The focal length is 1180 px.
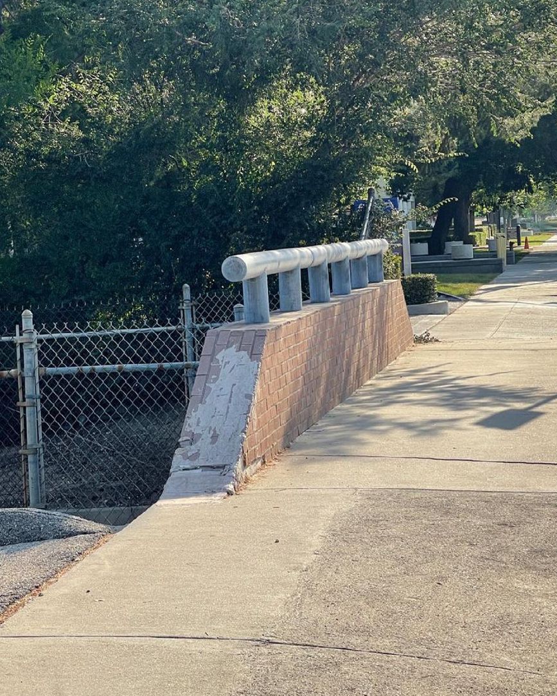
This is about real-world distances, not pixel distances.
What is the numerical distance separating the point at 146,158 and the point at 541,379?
5.66 metres

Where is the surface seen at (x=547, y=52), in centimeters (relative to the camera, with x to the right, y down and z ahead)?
(361, -396, 1565)

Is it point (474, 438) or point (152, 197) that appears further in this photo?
point (152, 197)

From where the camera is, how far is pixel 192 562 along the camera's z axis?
18.1 ft

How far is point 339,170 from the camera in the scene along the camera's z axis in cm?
1392

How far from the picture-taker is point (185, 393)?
11042 millimetres

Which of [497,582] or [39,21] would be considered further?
[39,21]

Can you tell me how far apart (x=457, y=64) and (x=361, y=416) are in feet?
22.7

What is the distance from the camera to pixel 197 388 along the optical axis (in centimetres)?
764

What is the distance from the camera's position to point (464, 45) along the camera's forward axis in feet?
47.9

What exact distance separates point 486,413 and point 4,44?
10.4 meters

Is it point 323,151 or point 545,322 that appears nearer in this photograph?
point 323,151

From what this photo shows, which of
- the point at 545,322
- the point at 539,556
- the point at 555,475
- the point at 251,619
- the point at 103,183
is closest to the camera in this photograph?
the point at 251,619

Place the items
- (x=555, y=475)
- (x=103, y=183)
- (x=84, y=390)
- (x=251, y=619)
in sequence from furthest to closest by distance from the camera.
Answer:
(x=103, y=183), (x=84, y=390), (x=555, y=475), (x=251, y=619)

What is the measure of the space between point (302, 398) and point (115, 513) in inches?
66.2

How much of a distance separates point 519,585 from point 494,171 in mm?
41004

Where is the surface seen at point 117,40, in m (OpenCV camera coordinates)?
(-2.03, -3.87, 14.73)

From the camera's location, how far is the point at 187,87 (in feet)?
47.8

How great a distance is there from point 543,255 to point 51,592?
1826 inches

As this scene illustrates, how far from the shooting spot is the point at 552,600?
4971mm

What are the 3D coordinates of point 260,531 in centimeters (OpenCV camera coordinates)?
(-9, 94, 603)

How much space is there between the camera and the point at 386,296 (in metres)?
12.9

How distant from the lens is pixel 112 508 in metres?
8.97
